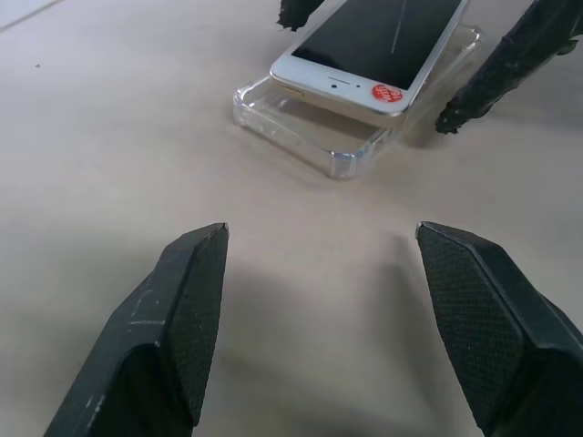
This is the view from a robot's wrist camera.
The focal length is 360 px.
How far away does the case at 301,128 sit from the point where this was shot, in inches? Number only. 5.6
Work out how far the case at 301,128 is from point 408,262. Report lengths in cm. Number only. 6.8
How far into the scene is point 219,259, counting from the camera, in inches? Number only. 3.9
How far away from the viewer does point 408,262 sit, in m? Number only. 0.104
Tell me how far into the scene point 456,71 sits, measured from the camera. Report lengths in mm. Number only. 161
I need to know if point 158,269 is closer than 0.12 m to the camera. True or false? True
